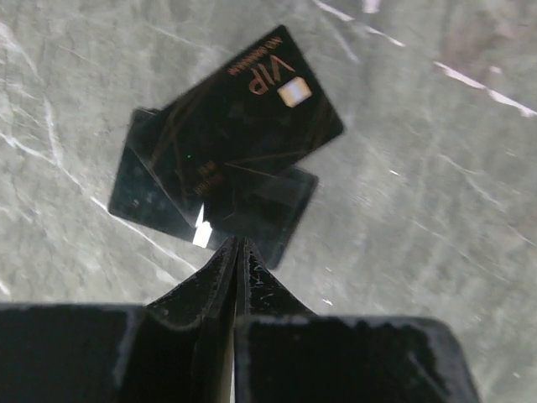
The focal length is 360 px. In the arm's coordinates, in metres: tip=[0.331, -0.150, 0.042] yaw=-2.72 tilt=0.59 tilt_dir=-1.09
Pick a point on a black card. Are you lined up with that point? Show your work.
Black card: pixel (254, 117)
Where the gripper would land: (245, 221)
Error right in the image ≈ 0.004 m
Error up in the image ≈ 0.050 m
Image right, in the arm's axes = (cos(yaw), sin(yaw)) = (cos(-2.72), sin(-2.72)) = (-0.912, -0.409)
Image up, in the arm's axes = (-sin(yaw), cos(yaw)) = (0.409, -0.912)
Move = error right × image right + error up × image up = 0.004 × (-0.912, -0.409) + 0.050 × (0.409, -0.912) = (0.017, -0.047) m
New position = tip + move = (0.331, -0.150) + (0.017, -0.047) = (0.348, -0.197) m
Distance to move = √(0.017² + (-0.047)²) = 0.050 m
Lined up (within 0.02 m)? 0.050 ≥ 0.02, so no
